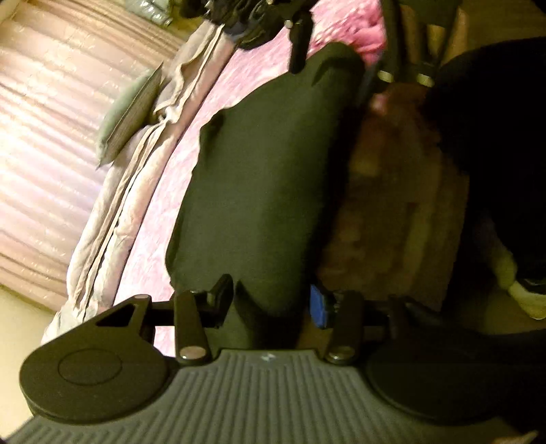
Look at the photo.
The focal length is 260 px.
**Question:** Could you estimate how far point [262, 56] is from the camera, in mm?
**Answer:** It's 516 mm away.

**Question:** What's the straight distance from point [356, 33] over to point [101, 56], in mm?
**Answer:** About 2238 mm.

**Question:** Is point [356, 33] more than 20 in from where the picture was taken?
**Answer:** No.

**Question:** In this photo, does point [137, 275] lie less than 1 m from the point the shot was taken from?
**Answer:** Yes.

